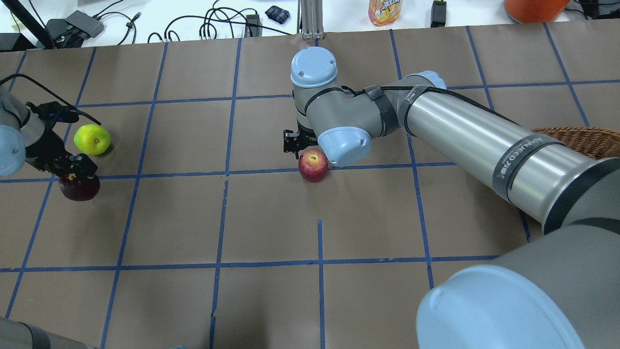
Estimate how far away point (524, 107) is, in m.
0.926
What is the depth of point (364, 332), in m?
0.717
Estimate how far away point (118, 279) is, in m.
0.797
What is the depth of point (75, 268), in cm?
81.0
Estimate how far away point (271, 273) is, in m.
0.779
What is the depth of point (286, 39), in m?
1.083
